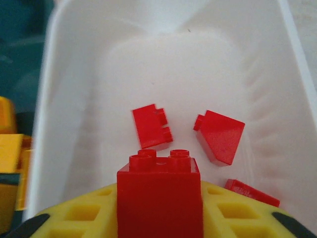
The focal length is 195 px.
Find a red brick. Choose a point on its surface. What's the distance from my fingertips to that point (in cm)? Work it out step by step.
Where the fingertips would meet: pixel (159, 193), depth ≈ 9.3 cm
Red brick: pixel (159, 198), depth ≈ 7.0 cm
Forward = object depth - fingertip depth = 7.0 - 9.3 = -2.3 cm
Right of the fingertips ≈ 0.0 cm
Down from the fingertips ≈ -0.7 cm
Straight-line distance = sqrt(forward^2 + right^2 + down^2) = sqrt((-2.3)^2 + 0.0^2 + (-0.7)^2) = 2.4 cm
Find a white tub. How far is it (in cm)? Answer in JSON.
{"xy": [69, 99], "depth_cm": 14.7}
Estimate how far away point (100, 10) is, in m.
0.165
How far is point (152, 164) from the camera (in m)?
0.078
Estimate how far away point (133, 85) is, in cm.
18.9
